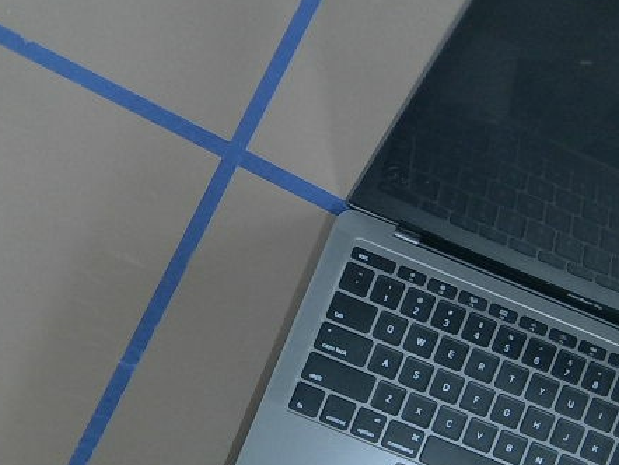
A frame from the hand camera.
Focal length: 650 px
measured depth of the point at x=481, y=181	12.2 in
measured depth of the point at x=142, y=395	14.7 in
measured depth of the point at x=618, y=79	8.6 in
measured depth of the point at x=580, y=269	14.1 in
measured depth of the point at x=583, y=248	13.3 in
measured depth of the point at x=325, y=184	15.1 in
